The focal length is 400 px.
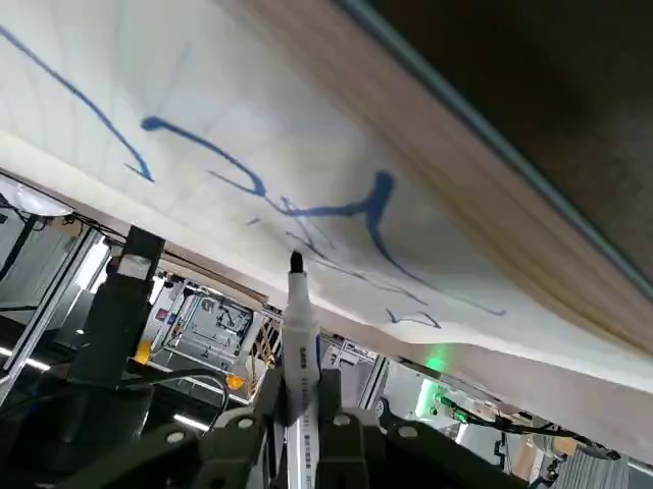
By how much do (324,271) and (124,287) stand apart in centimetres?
15.1

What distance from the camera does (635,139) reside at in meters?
0.039

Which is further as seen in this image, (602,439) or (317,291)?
(602,439)

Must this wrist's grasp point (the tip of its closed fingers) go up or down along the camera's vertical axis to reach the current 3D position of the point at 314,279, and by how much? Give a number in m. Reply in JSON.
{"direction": "up", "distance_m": 0.041}

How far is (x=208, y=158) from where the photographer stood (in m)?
0.081

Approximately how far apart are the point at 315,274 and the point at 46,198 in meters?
0.672

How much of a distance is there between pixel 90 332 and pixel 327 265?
16.9 centimetres

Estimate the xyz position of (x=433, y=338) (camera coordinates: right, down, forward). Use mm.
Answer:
(48, 42, 180)

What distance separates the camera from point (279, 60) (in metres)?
0.044

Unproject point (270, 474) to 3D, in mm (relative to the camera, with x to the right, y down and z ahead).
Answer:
(-17, 68, 117)

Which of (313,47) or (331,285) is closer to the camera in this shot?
(313,47)

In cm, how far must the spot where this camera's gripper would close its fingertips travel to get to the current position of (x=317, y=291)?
4.5

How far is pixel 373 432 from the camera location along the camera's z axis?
10.9cm

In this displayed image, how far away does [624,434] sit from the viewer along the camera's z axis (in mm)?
311

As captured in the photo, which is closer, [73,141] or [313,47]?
[313,47]

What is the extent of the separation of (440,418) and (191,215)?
31.12 inches

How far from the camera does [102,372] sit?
22.2 cm

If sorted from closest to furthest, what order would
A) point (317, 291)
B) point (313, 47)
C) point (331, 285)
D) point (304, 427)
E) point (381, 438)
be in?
point (313, 47) < point (381, 438) < point (304, 427) < point (331, 285) < point (317, 291)

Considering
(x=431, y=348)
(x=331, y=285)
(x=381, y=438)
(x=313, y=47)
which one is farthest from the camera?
(x=431, y=348)

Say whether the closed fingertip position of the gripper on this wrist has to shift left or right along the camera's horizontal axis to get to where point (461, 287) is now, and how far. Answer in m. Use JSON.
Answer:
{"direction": "right", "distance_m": 0.041}

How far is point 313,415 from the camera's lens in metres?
0.137

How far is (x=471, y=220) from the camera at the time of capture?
6.3 centimetres

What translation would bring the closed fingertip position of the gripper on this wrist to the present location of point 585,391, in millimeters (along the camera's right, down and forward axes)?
(136, 18, 39)

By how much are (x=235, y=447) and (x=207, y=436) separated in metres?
0.011

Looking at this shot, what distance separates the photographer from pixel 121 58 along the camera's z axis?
0.187 ft

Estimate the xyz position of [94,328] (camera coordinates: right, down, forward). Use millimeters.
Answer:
(-133, 47, 223)

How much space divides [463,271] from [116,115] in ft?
0.259
